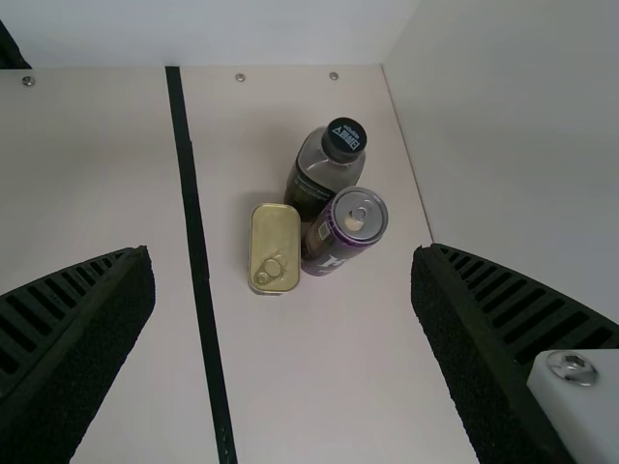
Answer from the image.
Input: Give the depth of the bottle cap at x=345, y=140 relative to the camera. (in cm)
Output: approximately 34.5 cm
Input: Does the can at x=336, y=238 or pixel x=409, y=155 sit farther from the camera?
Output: pixel x=409, y=155
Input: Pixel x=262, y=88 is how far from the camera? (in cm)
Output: approximately 53.4 cm
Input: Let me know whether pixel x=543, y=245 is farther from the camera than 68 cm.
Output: no
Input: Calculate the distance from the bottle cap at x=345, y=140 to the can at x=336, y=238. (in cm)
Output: approximately 8.9 cm
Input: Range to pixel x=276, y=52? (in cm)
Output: approximately 52.9 cm
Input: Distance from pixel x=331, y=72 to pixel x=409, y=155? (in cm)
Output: approximately 17.1 cm
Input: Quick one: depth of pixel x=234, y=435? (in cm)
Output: approximately 39.8 cm
